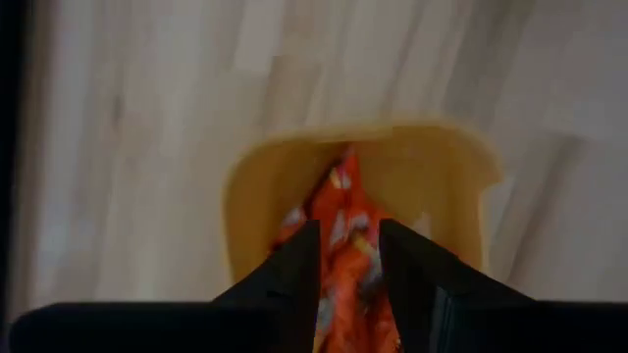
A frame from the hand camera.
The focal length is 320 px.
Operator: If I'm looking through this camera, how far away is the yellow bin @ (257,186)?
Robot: about 13.6 centimetres
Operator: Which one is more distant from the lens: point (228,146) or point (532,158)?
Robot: point (228,146)
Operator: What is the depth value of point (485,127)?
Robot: about 15.5 centimetres
